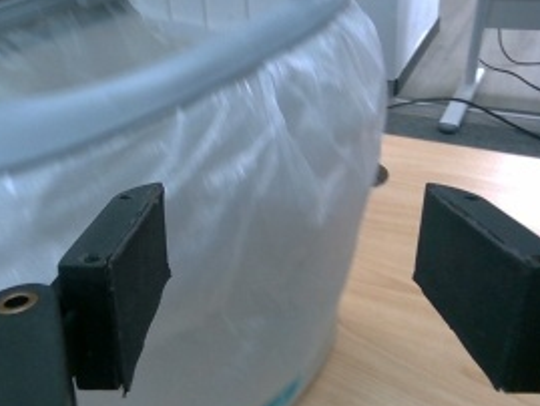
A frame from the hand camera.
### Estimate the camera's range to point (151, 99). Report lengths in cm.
about 11.9 centimeters

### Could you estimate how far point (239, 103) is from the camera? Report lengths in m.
about 0.125 meters

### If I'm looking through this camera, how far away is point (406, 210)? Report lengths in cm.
about 42.7 centimeters

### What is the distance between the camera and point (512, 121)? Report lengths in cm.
about 158.6 centimeters

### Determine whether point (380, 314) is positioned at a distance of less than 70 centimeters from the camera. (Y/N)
Y

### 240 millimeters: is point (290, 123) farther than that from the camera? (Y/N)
N

